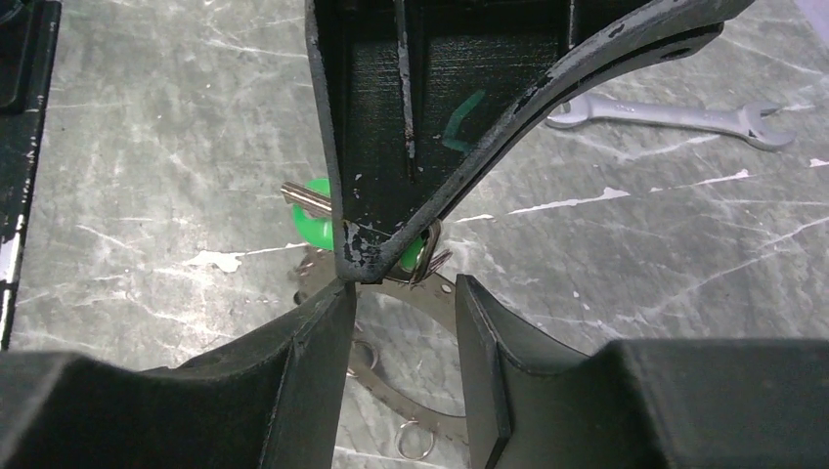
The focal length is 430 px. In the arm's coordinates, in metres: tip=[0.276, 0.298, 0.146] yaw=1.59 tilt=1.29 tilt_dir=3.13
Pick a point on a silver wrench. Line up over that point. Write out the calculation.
Silver wrench: at (675, 115)
Where the gripper would land: (405, 285)
Gap right in the image ≈ 0.234 m
Gap up in the image ≈ 0.195 m
Image right, in the arm's axes = (cos(yaw), sin(yaw)) = (cos(1.59), sin(1.59)) = (-0.019, 1.000)
Image up, in the arm's axes = (-sin(yaw), cos(yaw)) = (-1.000, -0.019)
Move = gap right · image right + gap up · image up = 0.234 · (-0.019, 1.000) + 0.195 · (-1.000, -0.019) = (-0.199, 0.230) m
Target = tip + move = (0.276, 0.298) + (-0.199, 0.230) = (0.077, 0.528) m
Length of the move = √((-0.199)² + 0.230²) = 0.304 m
Lined up to begin with (within 0.02 m)? 0.304 ≥ 0.02, so no
